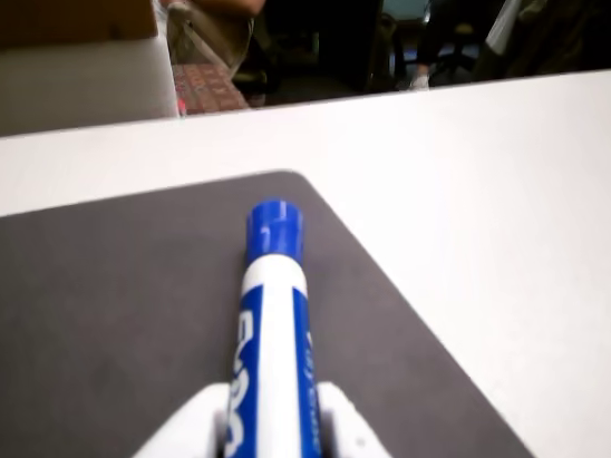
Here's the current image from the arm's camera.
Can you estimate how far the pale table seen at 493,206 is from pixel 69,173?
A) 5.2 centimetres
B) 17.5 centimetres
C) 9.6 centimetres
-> B
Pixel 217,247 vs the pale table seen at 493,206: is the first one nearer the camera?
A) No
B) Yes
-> B
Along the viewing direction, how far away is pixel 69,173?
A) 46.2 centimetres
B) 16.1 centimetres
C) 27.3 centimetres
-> B
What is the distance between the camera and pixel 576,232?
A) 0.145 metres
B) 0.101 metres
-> A
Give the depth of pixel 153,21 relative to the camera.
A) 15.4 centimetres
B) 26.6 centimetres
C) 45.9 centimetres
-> C
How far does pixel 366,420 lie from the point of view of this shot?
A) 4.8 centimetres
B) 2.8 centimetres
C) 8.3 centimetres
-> C
